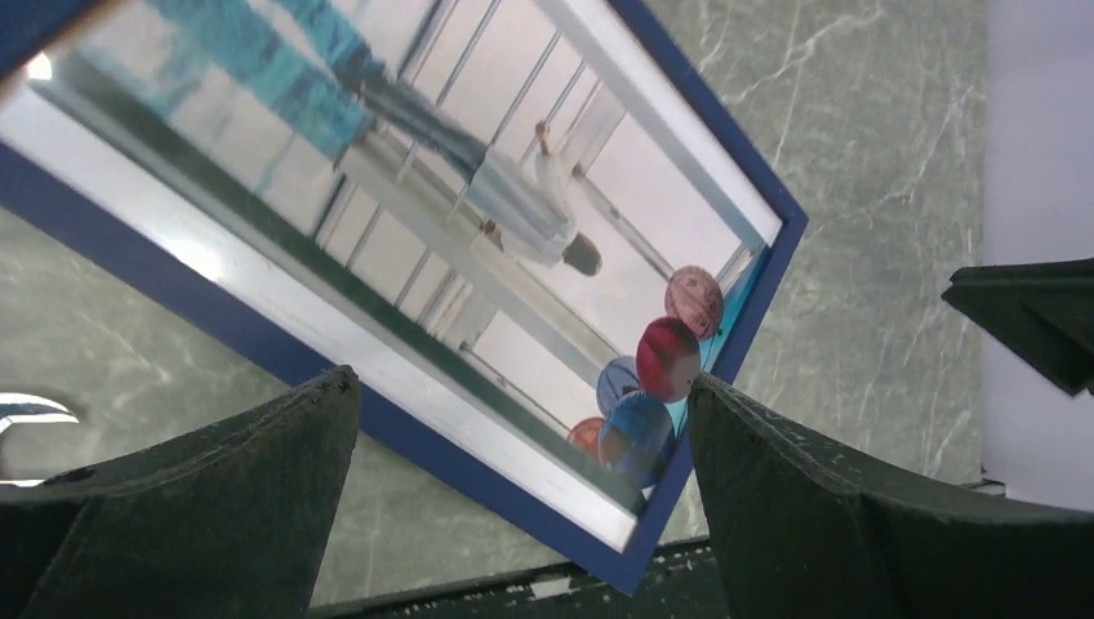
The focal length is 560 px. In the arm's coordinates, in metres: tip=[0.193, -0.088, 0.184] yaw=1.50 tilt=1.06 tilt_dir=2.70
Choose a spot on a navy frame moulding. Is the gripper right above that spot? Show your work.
Navy frame moulding: pixel (39, 199)
Where the gripper would land: (363, 360)
Gap right in the image ~ -0.131 m
Gap up in the image ~ 0.065 m
Image right, in the arm's axes = (cos(yaw), sin(yaw)) = (cos(1.50), sin(1.50)) = (0.071, 0.997)
Image up, in the arm's axes = (-sin(yaw), cos(yaw)) = (-0.997, 0.071)
Move = gap right * image right + gap up * image up = -0.131 * (0.071, 0.997) + 0.065 * (-0.997, 0.071) = (-0.074, -0.126) m
Goal = tip + move = (0.193, -0.088) + (-0.074, -0.126) = (0.119, -0.214) m
Length of the move = sqrt((-0.074)**2 + (-0.126)**2) = 0.146 m
Lined up (within 0.02 m)? 0.146 >= 0.02, so no
